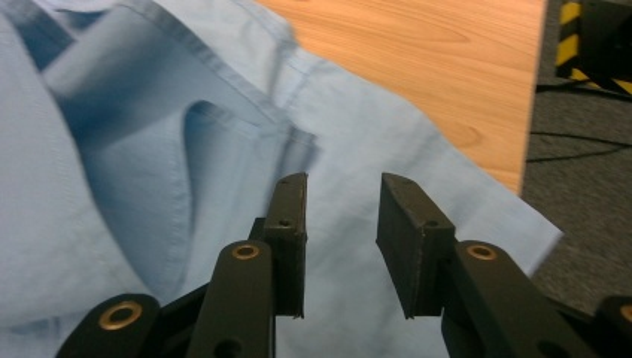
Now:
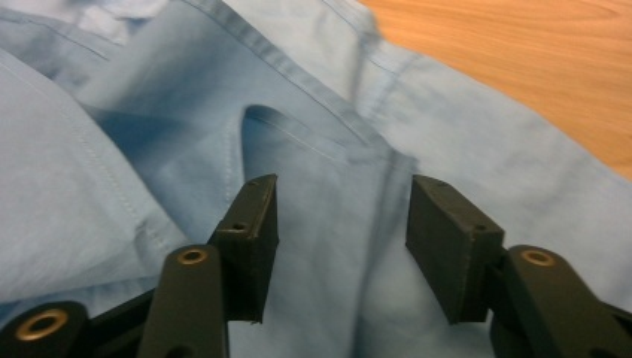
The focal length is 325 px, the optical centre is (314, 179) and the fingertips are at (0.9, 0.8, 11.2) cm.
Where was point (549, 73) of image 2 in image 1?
[420, 80]
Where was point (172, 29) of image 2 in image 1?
[118, 34]
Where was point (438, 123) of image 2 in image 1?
[339, 113]
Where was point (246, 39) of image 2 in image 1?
[182, 39]
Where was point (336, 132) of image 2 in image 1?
[254, 117]
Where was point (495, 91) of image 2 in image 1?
[381, 91]
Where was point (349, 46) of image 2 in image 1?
[269, 50]
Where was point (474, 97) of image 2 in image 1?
[366, 95]
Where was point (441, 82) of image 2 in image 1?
[341, 82]
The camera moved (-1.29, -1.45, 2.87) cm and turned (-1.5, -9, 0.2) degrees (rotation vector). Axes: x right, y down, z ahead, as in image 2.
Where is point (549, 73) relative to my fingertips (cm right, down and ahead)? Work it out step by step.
Match in image 1: (420, 80)
Lens distortion: small
Corrected for the turn = (420, 80) rotated by (1.5, 9, -0.2) degrees = (481, 63)
Shift in x = 481 - 549 = -68 px
Pixels from centre = 481 - 314 = 167 px
Depth = (focal length · move right - pixels from centre · move ahead) / shift = (325 · (-1.29) - 167 · 2.87) / (-68) = (-419.25 - 479.29) / (-68) = -898.54 / (-68) = 13.2 cm
Right of the camera ≈ 9.7 cm
Down from the camera ≈ -4.4 cm
From the fingertips = (right, down, depth) - fingertips = (9.7, -4.4, 13.2) - (0.9, 0.8, 11.2) = (8.8, -5.2, 2.0) cm
Would the fingertips close on that exact spot? no
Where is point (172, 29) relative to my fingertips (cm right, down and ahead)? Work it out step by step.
Match in image 1: (118, 34)
Lens distortion: small
Corrected for the turn = (118, 34) rotated by (1.5, 9, -0.2) degrees = (180, 36)
Shift in x = 180 - 172 = 8 px, too small to triangulate
Depth ≈ 14.4 cm
Right of the camera ≈ -6.4 cm
Down from the camera ≈ -6.8 cm
From the fingertips = (right, down, depth) - fingertips = (-6.4, -6.8, 14.4) - (0.9, 0.8, 11.2) = (-7.3, -7.6, 3.2) cm
Would the fingertips close on that exact spot? no
